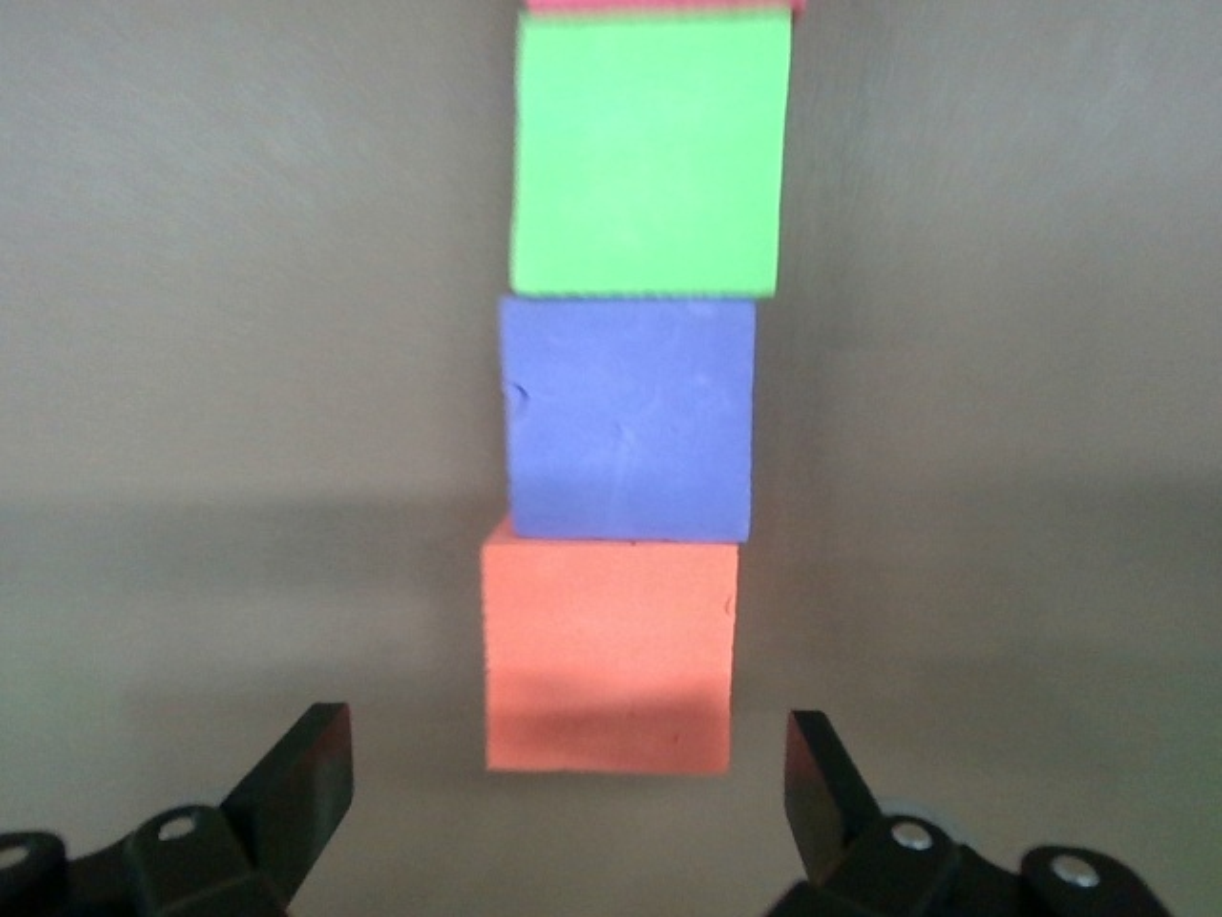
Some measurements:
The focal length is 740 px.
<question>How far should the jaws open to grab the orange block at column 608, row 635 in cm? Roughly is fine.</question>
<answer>around 6 cm</answer>
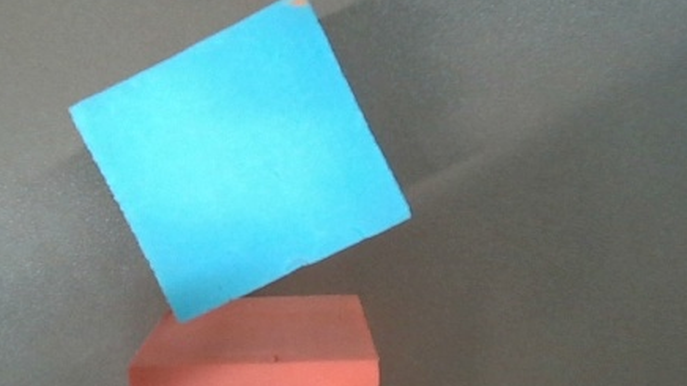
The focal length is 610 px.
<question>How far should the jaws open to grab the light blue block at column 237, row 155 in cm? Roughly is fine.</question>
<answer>around 6 cm</answer>
